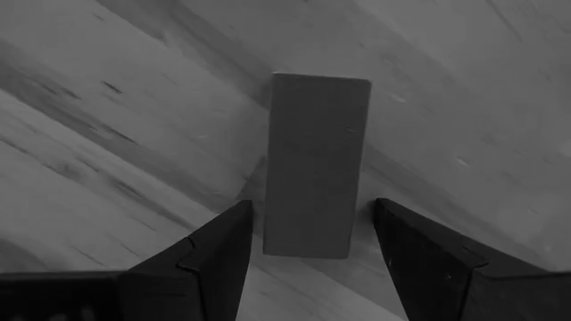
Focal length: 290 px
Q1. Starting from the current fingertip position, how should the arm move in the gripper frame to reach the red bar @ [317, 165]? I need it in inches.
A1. Left: 0.1 inches, up: 0.9 inches, back: 0.5 inches.

